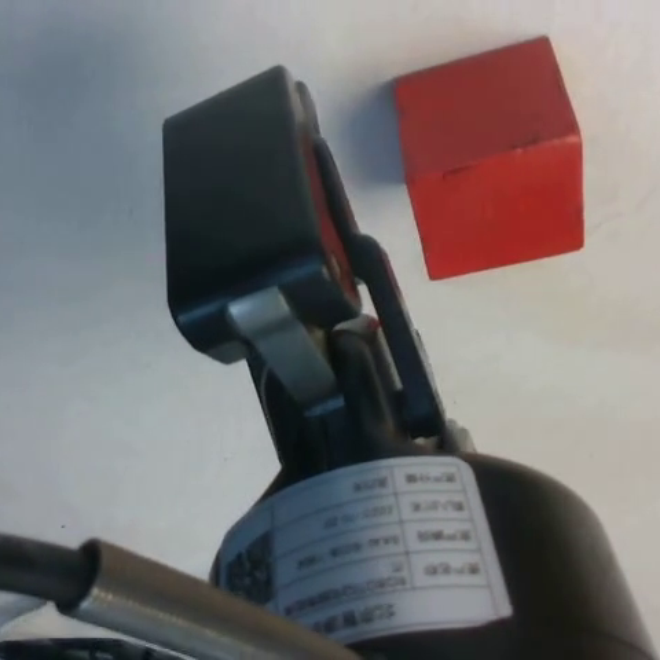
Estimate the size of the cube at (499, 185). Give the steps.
True size: about 6.9 cm
Edges: (470, 56), (517, 262)
Size in the image = sqrt((517 - 470)^2 + (262 - 56)^2) = 211 px
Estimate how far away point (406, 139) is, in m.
0.263
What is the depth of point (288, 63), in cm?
27.8
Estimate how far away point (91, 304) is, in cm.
37.7
